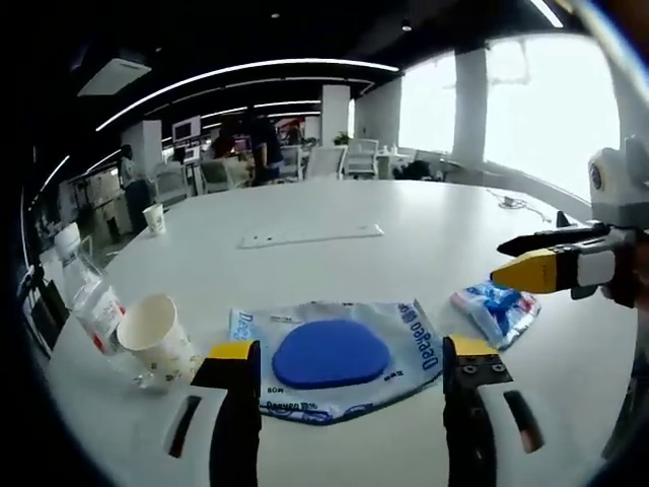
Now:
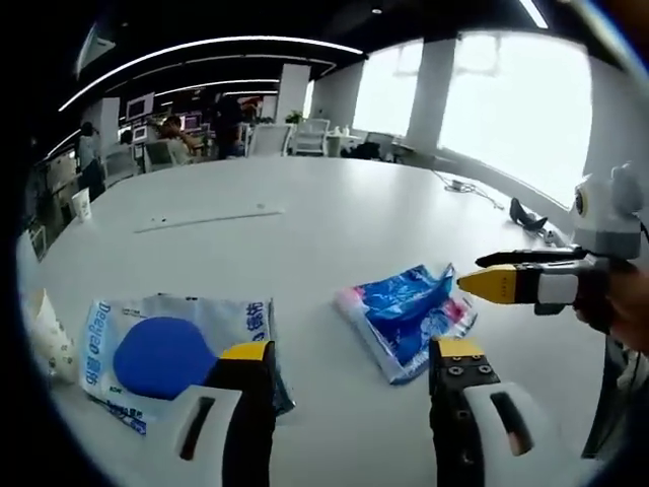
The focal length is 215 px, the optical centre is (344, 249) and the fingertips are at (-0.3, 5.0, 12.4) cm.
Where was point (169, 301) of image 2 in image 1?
[325, 307]
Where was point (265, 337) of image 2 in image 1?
[422, 325]
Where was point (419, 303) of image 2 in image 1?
[506, 298]
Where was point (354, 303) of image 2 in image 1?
[468, 300]
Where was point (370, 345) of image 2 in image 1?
[485, 332]
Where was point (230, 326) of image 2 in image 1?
[390, 321]
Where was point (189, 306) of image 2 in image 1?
[346, 310]
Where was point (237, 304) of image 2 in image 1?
[389, 305]
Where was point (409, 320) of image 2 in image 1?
[501, 310]
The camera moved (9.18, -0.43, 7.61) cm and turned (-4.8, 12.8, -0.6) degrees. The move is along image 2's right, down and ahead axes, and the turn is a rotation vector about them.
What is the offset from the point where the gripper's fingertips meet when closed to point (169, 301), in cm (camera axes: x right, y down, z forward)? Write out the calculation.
In image 1: (325, 307)
Lens distortion: too large to triangulate
Depth ~ 14.8 cm
Right of the camera ~ -16.4 cm
Down from the camera ~ 4.9 cm
From the fingertips = (right, down, depth) - fingertips = (-16.4, 4.9, 14.8) - (-0.3, 5.0, 12.4) = (-16.1, -0.1, 2.4) cm
If I closed now, would that point be between the fingertips? no
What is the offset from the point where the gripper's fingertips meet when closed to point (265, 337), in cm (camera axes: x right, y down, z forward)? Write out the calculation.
In image 1: (422, 325)
Lens distortion: too large to triangulate
Depth ~ 14.3 cm
Right of the camera ~ -5.9 cm
Down from the camera ~ 6.5 cm
From the fingertips = (right, down, depth) - fingertips = (-5.9, 6.5, 14.3) - (-0.3, 5.0, 12.4) = (-5.6, 1.5, 1.9) cm
If I closed now, would that point be between the fingertips? no
